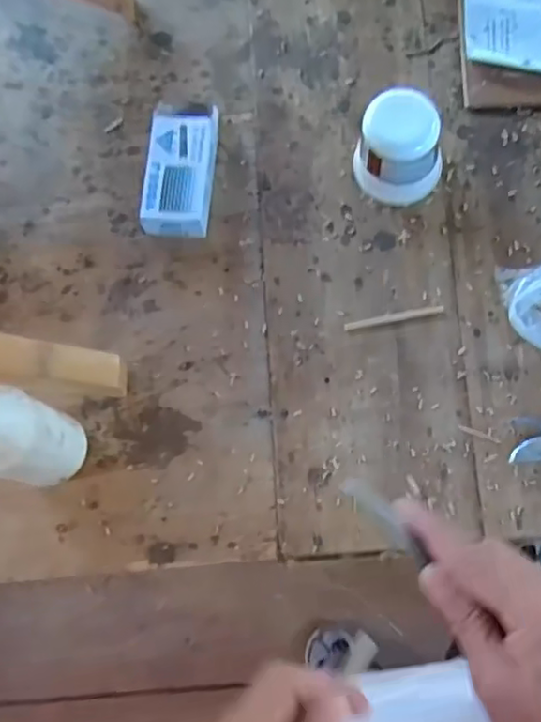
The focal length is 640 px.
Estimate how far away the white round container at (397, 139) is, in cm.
65.6
